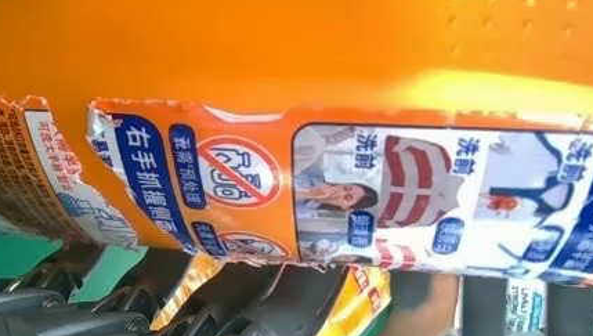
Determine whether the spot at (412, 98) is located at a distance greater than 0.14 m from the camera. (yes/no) no
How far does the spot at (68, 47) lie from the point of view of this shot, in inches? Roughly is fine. 4 in
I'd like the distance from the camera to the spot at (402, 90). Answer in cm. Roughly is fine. 10 cm
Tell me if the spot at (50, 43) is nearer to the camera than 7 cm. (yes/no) no
